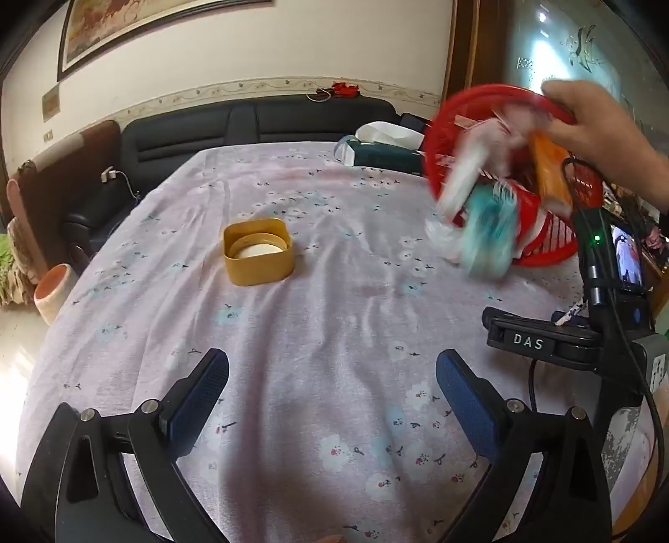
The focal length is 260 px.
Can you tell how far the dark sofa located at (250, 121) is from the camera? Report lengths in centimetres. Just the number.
118.4
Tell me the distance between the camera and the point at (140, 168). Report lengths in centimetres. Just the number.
114.6
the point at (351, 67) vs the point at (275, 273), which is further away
point at (351, 67)
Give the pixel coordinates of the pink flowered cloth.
(292, 334)
